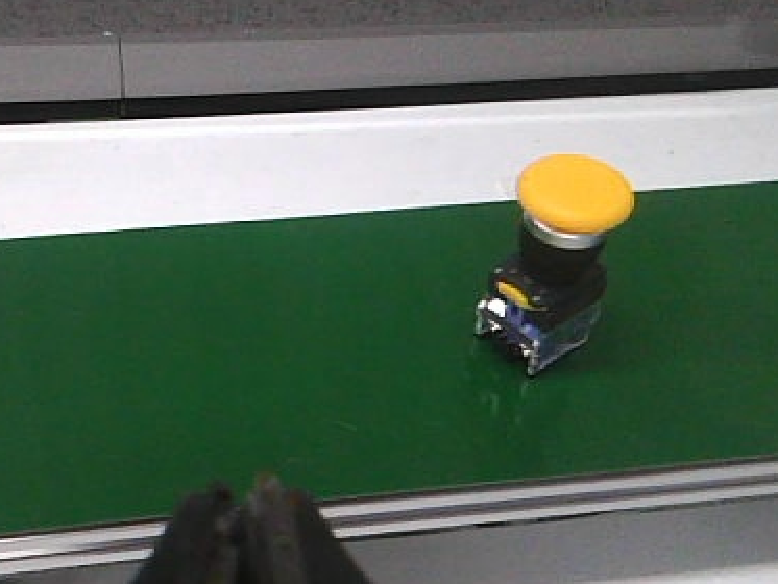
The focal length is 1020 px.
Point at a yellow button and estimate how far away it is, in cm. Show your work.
Location: (566, 192)
Opposite edges: (518, 193), (633, 193)
Size in pixels = 633 - 518 = 115 px
Actual size ≈ 3.7 cm
Depth = focal length · actual size / size in pixels = 1020 · 3.7 / 115 = 32.8 cm
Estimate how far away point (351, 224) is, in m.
0.442
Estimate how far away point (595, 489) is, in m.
0.352
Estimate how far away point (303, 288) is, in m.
0.413
